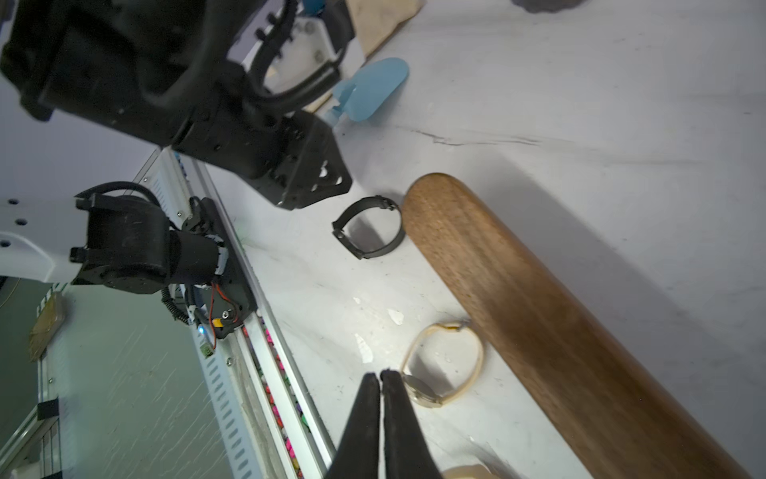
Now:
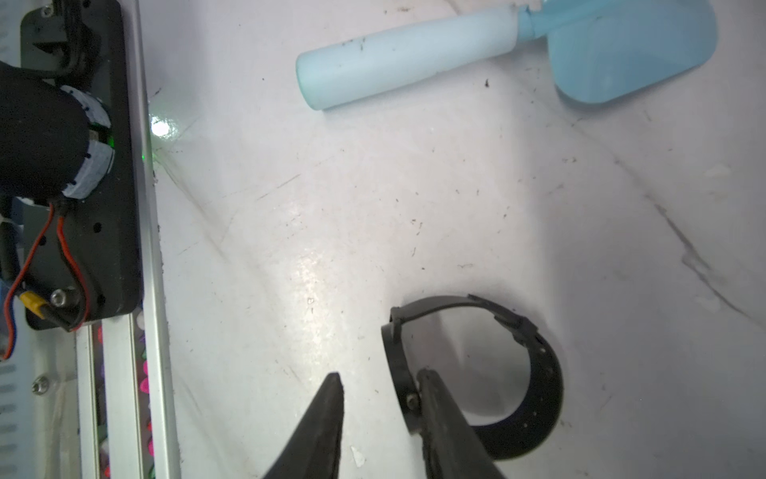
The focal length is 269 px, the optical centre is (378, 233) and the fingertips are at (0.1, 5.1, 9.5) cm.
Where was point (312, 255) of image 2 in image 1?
[308, 238]
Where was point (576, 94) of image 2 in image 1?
[361, 117]
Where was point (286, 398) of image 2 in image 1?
[329, 300]
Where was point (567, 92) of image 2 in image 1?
[357, 119]
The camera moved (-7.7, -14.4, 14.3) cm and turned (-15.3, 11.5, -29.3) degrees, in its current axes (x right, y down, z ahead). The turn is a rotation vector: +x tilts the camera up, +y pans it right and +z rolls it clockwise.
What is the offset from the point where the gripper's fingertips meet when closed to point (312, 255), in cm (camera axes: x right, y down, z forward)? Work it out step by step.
Match in image 1: (308, 238)
Lens distortion: small
Corrected for the turn = (308, 238) rotated by (15.3, -11.5, 29.3) degrees = (270, 110)
Disparity in y = 110 − 255 = -145 px
Pixels from centre = 110 − 233 = -123 px
Depth = (focal length × move down − pixels from centre × move ahead) ÷ disparity = (269 × (-14.4) − (-123) × 14.3) ÷ (-145) = (-3873.6 − (-1758.9)) ÷ (-145) = -2114.7 ÷ (-145) = 14.6 cm
Right of the camera = (x − centre x) × depth ÷ focal length = (312 − 378) × 14.6 ÷ 269 = -3.6 cm
Down from the camera = (y − centre y) × depth ÷ focal length = (255 − 233) × 14.6 ÷ 269 = 1.2 cm
Offset = (right, down, depth) − fingertips = (-3.6, 1.2, 14.6) − (0.1, 5.1, 9.5) = (-3.7, -3.9, 5.1) cm
If I closed now, would that point be between the fingertips? no
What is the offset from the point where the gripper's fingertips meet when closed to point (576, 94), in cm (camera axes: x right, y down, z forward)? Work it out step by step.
Match in image 1: (361, 117)
Lens distortion: small
Corrected for the turn = (361, 117) rotated by (15.3, -11.5, 29.3) degrees = (391, 13)
Disparity in x = 391 − 576 = -185 px
Pixels from centre = 391 − 378 = 13 px
Depth = (focal length × move right − pixels from centre × move ahead) ÷ disparity = (269 × (-7.7) − 13 × 14.3) ÷ (-185) = (-2071.3 − 185.9) ÷ (-185) = -2257.2 ÷ (-185) = 12.2 cm
Right of the camera ≈ 9.0 cm
Down from the camera ≈ -5.9 cm
Offset = (right, down, depth) − fingertips = (9.0, -5.9, 12.2) − (0.1, 5.1, 9.5) = (8.9, -11.0, 2.7) cm
If I closed now, would that point be between the fingertips? no
